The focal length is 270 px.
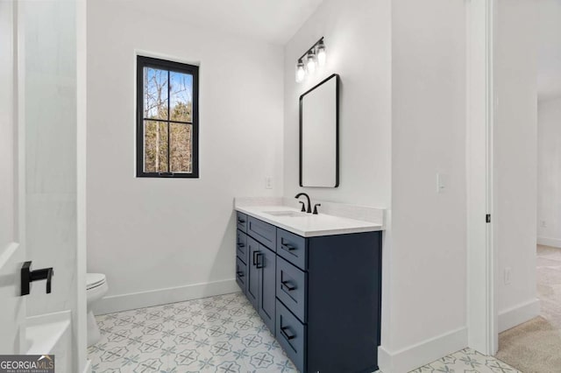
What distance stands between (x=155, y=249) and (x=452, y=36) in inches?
111

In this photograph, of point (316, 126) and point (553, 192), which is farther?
point (553, 192)

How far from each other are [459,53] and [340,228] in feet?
4.74

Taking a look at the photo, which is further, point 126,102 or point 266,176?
point 266,176

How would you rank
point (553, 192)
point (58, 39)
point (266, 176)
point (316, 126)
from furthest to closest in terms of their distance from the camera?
point (553, 192), point (266, 176), point (316, 126), point (58, 39)

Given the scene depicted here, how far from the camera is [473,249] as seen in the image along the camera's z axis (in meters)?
1.75

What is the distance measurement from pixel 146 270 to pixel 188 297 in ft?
1.50

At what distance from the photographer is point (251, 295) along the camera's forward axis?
7.20 ft

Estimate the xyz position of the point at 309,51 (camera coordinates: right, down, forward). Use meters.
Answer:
(0.25, -1.16, 2.29)

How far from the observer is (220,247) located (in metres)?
2.64

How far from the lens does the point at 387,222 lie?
1536mm

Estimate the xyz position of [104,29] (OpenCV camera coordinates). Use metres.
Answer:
(-1.47, -1.32, 2.24)

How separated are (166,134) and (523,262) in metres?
3.18

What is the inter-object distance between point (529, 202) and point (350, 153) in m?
1.52

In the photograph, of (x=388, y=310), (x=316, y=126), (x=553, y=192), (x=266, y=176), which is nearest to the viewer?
(x=388, y=310)

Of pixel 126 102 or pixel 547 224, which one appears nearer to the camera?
pixel 126 102

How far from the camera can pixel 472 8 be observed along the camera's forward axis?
68.4 inches

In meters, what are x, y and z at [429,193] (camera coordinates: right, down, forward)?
(0.93, 0.04, 1.66)

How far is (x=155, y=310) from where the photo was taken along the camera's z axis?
2.30m

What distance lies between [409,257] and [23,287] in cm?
166

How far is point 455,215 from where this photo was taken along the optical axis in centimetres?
174

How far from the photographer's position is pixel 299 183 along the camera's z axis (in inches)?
101

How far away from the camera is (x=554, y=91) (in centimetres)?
426
